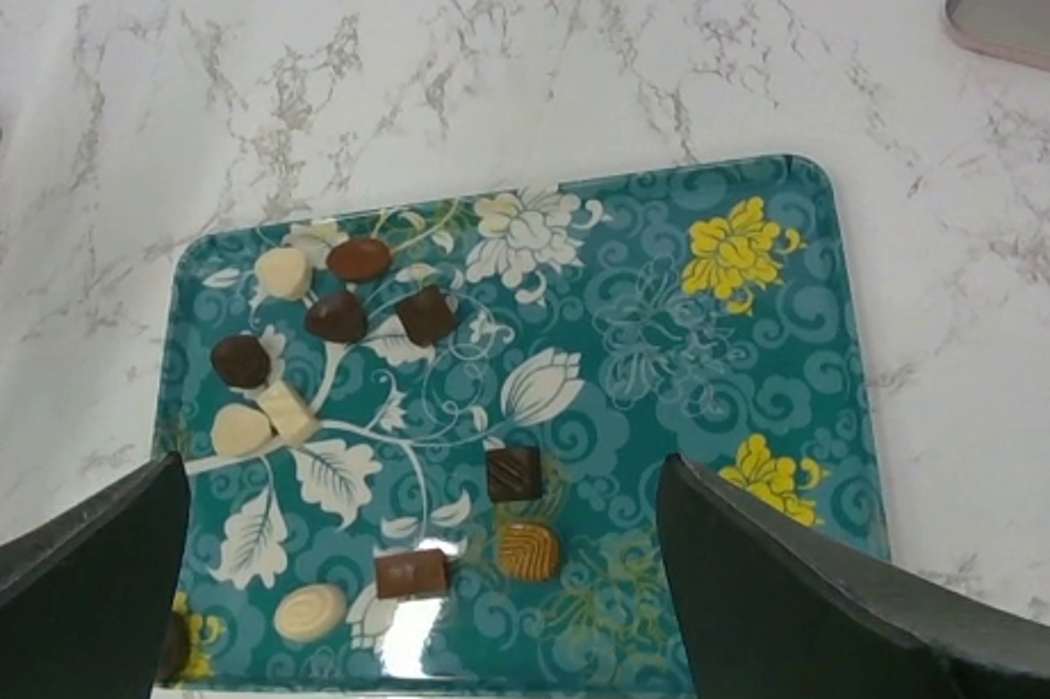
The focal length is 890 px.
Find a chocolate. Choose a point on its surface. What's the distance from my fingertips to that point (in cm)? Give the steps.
Where the fingertips would meet: at (417, 481), depth ≈ 14.9 cm
Chocolate: at (335, 315), depth ≈ 49.1 cm
Forward = object depth - fingertip depth = 49.1 - 14.9 = 34.2 cm
Right of the fingertips ≈ -4.9 cm
Down from the fingertips ≈ -4.4 cm
Distance = sqrt(forward^2 + right^2 + down^2) = sqrt(34.2^2 + (-4.9)^2 + (-4.4)^2) = 34.8 cm
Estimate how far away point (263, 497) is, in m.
0.492
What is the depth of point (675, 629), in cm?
40.7
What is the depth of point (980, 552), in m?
0.383
